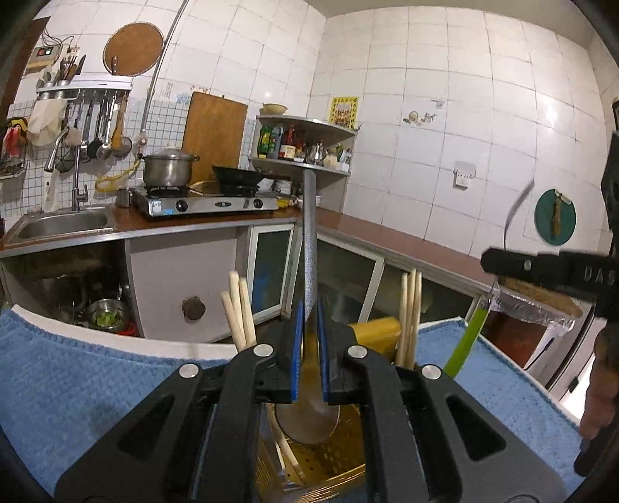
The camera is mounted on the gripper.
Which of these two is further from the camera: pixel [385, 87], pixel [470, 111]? pixel [385, 87]
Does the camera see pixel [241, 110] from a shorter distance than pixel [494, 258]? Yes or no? no
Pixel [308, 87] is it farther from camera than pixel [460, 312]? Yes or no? yes
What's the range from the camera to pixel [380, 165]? about 1.60 meters
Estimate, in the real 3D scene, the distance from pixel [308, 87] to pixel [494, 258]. about 2.23 meters
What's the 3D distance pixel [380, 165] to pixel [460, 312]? about 1.14 meters
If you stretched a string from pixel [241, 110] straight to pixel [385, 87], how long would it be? about 1.07 meters
